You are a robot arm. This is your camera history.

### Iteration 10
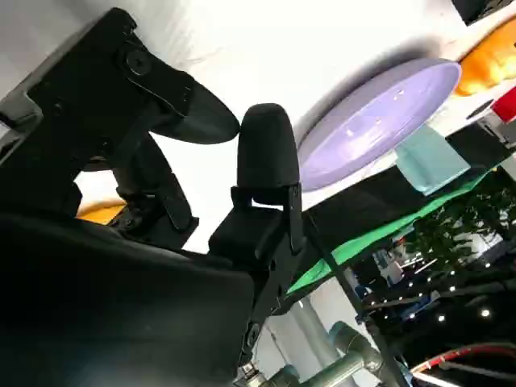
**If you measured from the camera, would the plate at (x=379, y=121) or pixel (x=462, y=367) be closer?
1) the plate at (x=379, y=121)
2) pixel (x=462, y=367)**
1


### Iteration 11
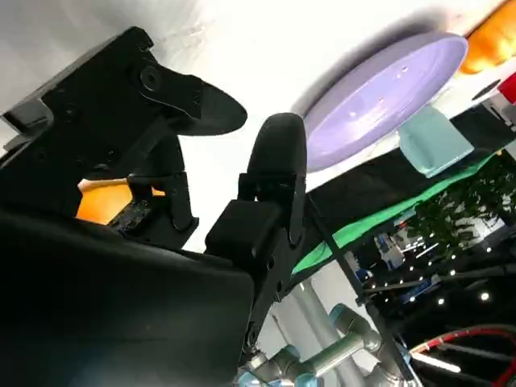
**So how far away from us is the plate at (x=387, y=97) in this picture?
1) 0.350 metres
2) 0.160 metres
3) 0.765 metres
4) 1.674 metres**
1


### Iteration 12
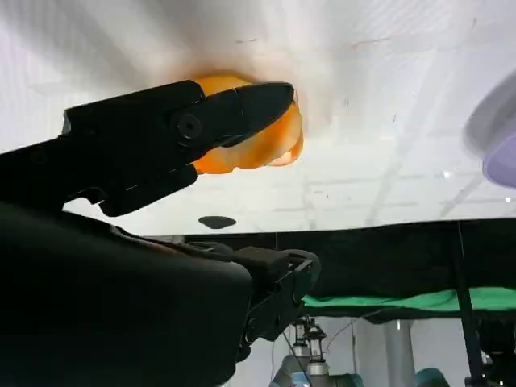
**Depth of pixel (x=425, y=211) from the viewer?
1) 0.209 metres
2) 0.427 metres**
2

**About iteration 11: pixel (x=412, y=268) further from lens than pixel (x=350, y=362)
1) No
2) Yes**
2

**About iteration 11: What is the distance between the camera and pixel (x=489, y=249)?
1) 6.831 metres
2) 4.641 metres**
2

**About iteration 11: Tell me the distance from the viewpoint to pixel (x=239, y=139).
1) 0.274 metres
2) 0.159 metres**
1

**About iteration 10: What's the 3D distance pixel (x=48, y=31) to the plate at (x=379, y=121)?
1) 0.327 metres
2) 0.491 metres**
1

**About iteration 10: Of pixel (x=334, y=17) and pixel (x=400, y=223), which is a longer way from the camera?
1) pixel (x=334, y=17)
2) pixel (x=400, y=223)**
2

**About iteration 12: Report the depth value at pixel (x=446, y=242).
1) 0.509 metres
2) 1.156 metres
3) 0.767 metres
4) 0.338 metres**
3

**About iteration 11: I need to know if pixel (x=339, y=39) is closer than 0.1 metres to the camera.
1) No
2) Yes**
1

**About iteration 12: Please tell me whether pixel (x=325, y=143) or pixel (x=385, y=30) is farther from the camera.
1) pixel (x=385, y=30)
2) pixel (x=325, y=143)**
2

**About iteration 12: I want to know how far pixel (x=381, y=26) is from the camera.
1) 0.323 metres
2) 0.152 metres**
2

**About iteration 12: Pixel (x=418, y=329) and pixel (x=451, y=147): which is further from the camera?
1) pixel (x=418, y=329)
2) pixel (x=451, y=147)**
1

